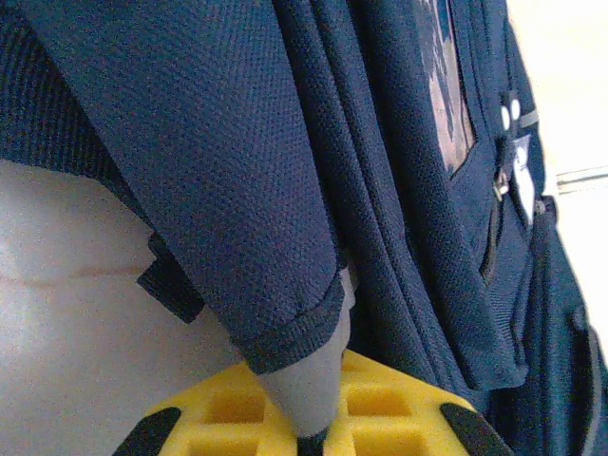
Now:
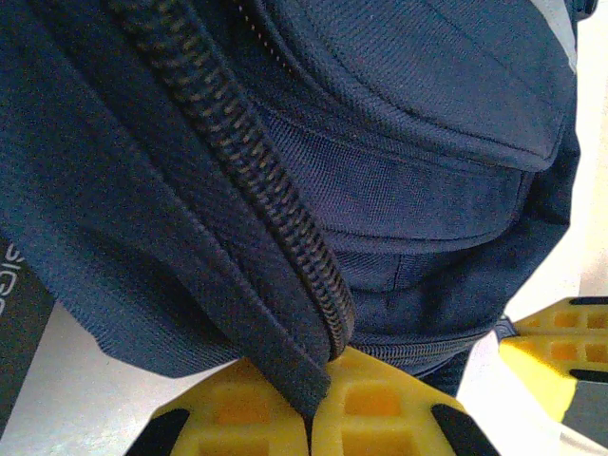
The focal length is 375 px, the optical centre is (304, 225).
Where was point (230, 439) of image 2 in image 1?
on the gripper
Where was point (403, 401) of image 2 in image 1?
on the gripper
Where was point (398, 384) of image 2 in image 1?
on the gripper
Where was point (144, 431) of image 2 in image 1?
on the gripper
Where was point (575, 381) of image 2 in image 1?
out of view
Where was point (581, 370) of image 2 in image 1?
out of view
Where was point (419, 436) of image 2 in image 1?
on the gripper
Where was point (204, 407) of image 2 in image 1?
on the gripper
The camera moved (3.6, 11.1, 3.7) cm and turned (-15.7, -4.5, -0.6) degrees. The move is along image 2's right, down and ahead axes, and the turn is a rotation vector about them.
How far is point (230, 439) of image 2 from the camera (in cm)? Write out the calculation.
In image 1: it moves with the camera, so can't triangulate
Estimated depth ~ 5.9 cm
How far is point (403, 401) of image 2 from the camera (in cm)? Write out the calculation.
In image 1: it moves with the camera, so can't triangulate
Estimated depth ~ 6.6 cm
